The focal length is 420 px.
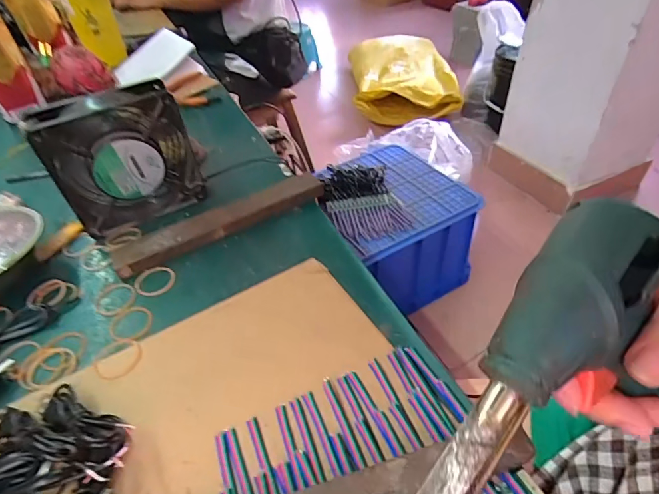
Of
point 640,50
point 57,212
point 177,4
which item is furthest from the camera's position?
point 640,50

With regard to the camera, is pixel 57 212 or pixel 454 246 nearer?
pixel 57 212

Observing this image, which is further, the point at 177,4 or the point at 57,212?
the point at 177,4

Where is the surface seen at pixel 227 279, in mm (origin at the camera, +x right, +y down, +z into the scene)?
(-89, 29, 363)

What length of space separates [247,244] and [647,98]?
156.3 cm

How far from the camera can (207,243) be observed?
38.7 cm

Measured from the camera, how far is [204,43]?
1118 mm

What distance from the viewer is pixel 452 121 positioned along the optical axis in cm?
197.4

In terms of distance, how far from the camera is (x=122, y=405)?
0.275 meters

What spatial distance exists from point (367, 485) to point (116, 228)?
0.333 m

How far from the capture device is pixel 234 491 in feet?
0.759

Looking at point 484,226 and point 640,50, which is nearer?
point 640,50

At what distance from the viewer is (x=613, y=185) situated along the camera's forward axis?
1500 mm

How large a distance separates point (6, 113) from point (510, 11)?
211.3 cm

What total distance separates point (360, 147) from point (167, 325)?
154.2cm

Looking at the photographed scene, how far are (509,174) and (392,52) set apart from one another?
1106 millimetres

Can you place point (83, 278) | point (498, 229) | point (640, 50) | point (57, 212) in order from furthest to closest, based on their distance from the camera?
point (498, 229) → point (640, 50) → point (57, 212) → point (83, 278)

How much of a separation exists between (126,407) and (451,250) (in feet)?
3.341

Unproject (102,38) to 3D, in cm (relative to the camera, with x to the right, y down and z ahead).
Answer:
(-37.8, -34.6, 69.2)

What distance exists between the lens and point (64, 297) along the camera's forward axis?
361 millimetres

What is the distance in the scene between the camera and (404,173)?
1234 millimetres

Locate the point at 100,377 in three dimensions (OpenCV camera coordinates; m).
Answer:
(-0.160, 0.092, 0.291)

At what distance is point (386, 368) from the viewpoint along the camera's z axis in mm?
280
